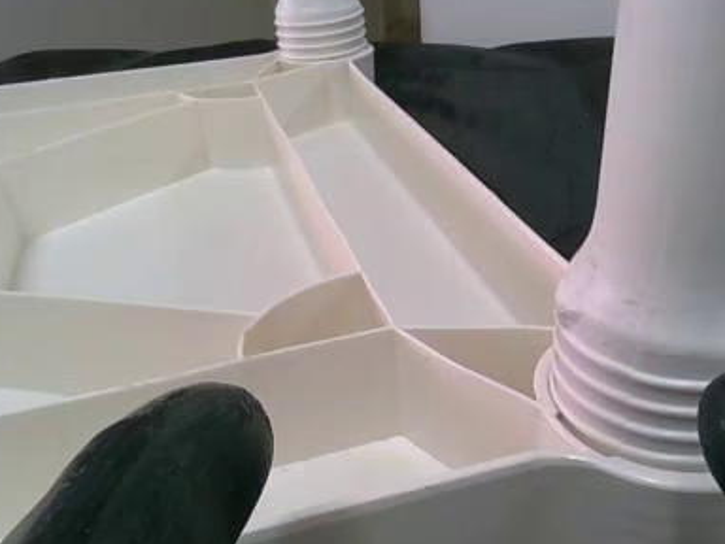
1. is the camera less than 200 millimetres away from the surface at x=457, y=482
yep
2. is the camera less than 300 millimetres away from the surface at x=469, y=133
nope
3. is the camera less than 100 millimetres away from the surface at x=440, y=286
nope
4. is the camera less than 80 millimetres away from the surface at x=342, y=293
nope
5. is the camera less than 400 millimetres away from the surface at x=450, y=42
nope
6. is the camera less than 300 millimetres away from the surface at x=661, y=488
yep
